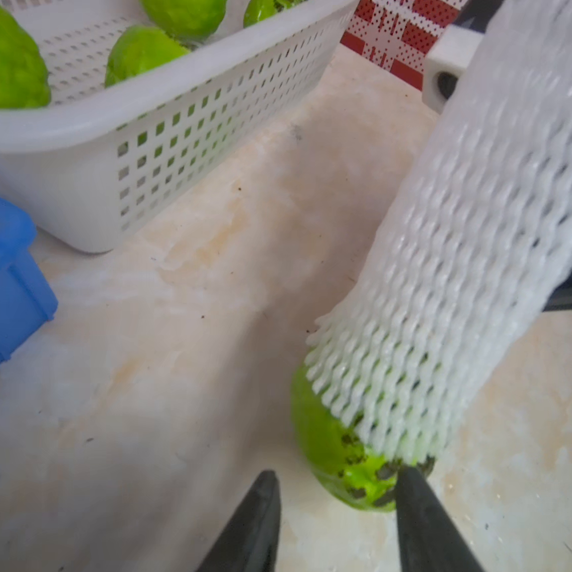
Input: how much further forward from the jaw tips to the fruit seen at <145, 48>
Give it in millimetres.
Output: approx. 160 mm
Input: Report the horizontal and vertical correction that brings the gripper in line with the fruit seen at <145, 48>. Give it in millimetres.
Output: 104 mm left; 117 mm up
Input: Robot: what's my move to the white lattice basket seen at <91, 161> in my own frame, on all axes in millimetres?
Output: 93 mm left; 72 mm up; 75 mm forward
